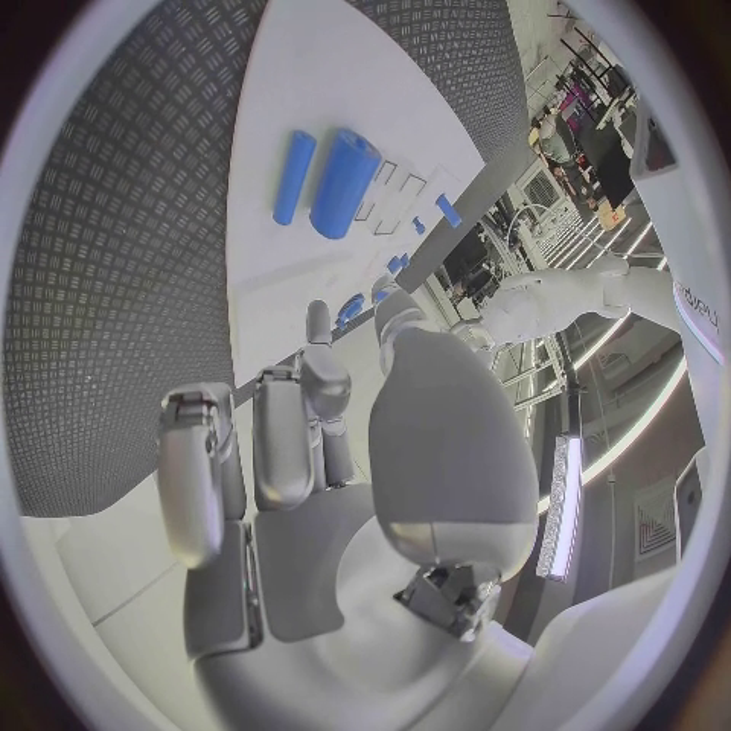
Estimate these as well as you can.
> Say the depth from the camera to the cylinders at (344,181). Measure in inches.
4.5 inches
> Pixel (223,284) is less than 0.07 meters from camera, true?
no
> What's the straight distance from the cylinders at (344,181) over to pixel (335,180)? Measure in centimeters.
0.6 centimeters
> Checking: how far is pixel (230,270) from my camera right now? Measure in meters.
0.140 meters
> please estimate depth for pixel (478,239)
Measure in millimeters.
1445 millimeters
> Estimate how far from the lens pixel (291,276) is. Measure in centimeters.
20.7 centimeters
